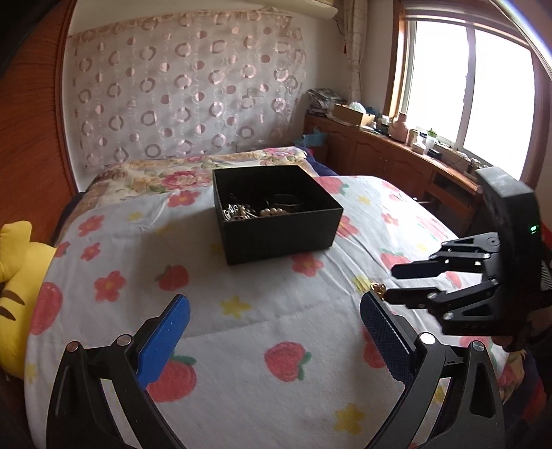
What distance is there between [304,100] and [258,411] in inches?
95.02

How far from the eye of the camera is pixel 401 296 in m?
0.163

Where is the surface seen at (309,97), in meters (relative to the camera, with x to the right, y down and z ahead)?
(0.363, -1.472, 1.923)

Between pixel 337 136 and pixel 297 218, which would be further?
pixel 337 136

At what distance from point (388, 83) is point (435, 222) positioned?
6.190ft

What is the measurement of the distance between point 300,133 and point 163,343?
239.8cm

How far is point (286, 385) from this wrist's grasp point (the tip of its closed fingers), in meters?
0.076

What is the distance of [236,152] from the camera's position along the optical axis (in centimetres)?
203.2

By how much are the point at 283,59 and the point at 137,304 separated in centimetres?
226.1

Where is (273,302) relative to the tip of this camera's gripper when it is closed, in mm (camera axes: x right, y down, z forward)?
(-2, 27, 57)

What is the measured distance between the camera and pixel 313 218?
213 mm

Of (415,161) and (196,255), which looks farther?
(415,161)

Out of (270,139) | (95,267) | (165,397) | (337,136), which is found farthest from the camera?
(270,139)

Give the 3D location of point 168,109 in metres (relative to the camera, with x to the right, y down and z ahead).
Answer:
(-0.960, -1.118, 1.472)

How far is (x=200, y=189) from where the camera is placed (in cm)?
34.3

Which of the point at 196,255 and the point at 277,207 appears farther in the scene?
the point at 277,207

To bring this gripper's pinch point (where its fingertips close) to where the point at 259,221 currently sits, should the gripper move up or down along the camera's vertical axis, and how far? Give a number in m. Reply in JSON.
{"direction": "up", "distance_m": 0.047}

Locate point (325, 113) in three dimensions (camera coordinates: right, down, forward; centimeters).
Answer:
(50.2, -122.1, 184.1)

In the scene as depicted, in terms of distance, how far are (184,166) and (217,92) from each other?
101.0 centimetres

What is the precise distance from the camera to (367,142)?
144.1 cm

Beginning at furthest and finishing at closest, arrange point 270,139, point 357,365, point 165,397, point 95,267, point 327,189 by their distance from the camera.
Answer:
1. point 270,139
2. point 327,189
3. point 95,267
4. point 357,365
5. point 165,397

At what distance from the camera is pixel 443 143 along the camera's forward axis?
1.205 metres

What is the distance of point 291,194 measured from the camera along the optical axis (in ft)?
1.039

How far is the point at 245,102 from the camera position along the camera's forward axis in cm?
172.8

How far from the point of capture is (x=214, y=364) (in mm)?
135

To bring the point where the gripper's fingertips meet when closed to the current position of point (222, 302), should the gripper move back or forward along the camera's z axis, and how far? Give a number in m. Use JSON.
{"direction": "forward", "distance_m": 0.051}

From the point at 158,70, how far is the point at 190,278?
1.997 meters
